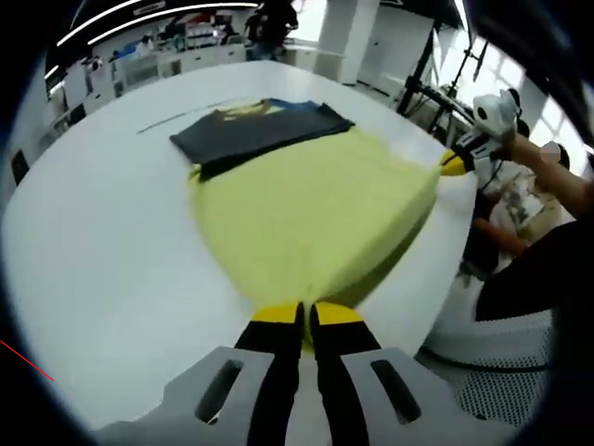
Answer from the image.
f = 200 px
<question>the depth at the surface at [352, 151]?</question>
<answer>The scene depth at the surface at [352, 151] is 323 mm.</answer>
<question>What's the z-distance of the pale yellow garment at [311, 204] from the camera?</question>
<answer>Measured from the camera, the pale yellow garment at [311, 204] is 226 mm away.</answer>
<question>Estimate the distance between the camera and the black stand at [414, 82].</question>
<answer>Measured from the camera, the black stand at [414, 82] is 577 mm away.</answer>
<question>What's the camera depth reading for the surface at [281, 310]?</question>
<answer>In this image, the depth of the surface at [281, 310] is roughly 98 mm.</answer>
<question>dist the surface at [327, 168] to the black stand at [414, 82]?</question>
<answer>As the crow flies, the surface at [327, 168] to the black stand at [414, 82] is 708 mm.</answer>
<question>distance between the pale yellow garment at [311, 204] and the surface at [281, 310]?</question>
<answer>The pale yellow garment at [311, 204] and the surface at [281, 310] sit about 145 mm from each other.</answer>
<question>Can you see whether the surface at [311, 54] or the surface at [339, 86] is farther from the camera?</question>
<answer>From the camera's viewpoint, the farther of the surface at [311, 54] and the surface at [339, 86] is the surface at [311, 54].</answer>
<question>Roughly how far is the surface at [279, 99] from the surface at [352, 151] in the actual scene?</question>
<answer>The surface at [279, 99] and the surface at [352, 151] sit about 234 mm from each other.</answer>
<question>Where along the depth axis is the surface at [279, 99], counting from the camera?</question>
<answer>In this image, the depth of the surface at [279, 99] is roughly 407 mm.</answer>
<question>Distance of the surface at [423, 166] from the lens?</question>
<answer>Along the camera's viewing axis, the surface at [423, 166] is 356 mm out.</answer>
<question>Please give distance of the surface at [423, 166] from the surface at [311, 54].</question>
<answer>The vector from the surface at [423, 166] to the surface at [311, 54] has a length of 2995 mm.</answer>
